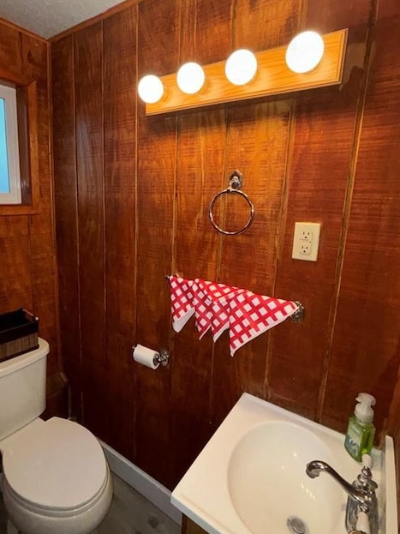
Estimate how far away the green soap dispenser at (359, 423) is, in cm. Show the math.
Edge pixels: (368, 393), (355, 460)
Physical size ~ 19.8 cm
Apparent size = sqrt((368 - 355)**2 + (460 - 393)**2) = 68 px
Focal length ~ 310 px
Depth = focal length * physical size / apparent size = 310 * 19.8 / 68 = 90.3 cm
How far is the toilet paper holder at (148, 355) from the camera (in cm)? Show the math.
Edge pixels: (132, 353), (168, 362)
Physical size ~ 16.8 cm
Apparent size = sqrt((168 - 132)**2 + (362 - 353)**2) = 37 px
Depth = focal length * physical size / apparent size = 310 * 16.8 / 37 = 140.8 cm
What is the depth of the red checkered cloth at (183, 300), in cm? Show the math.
Edge pixels: (174, 275), (179, 332)
Physical size ~ 23.3 cm
Apparent size = sqrt((179 - 174)**2 + (332 - 275)**2) = 57 px
Depth = focal length * physical size / apparent size = 310 * 23.3 / 57 = 126.7 cm
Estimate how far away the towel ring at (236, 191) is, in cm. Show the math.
Edge pixels: (232, 171), (232, 236)
Physical size ~ 23.2 cm
Apparent size = 236 - 171 = 65 px
Depth = focal length * physical size / apparent size = 310 * 23.2 / 65 = 110.6 cm
